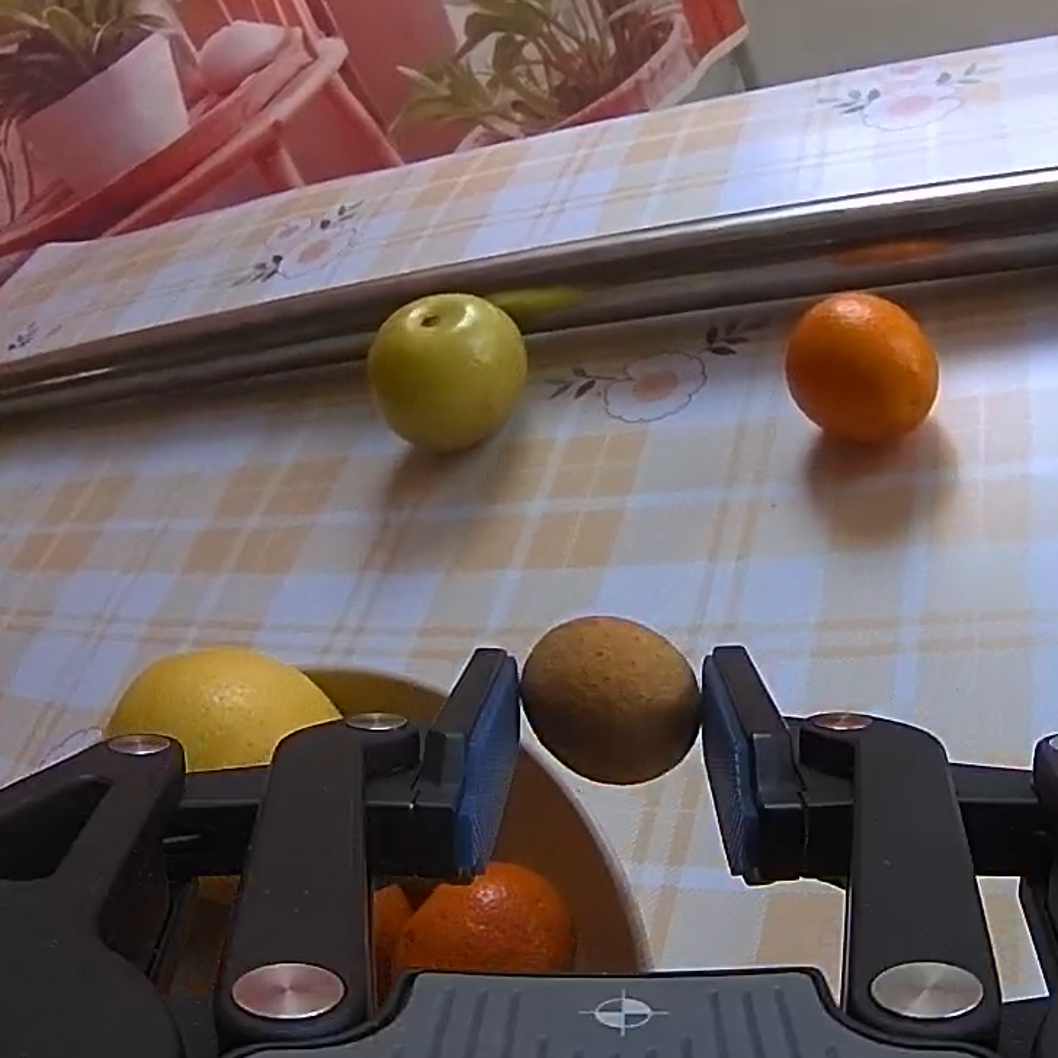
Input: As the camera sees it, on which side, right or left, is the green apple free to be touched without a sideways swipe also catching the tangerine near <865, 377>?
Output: left
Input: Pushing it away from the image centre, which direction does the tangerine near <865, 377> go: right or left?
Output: right
